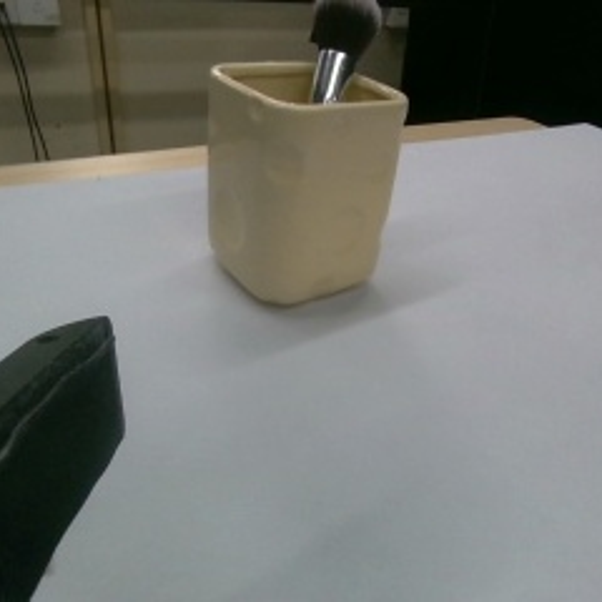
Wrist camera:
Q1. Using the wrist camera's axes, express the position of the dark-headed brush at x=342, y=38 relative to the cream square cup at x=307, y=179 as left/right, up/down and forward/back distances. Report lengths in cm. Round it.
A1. right by 2 cm; up by 8 cm; forward by 3 cm

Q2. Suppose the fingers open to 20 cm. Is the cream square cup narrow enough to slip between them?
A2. yep

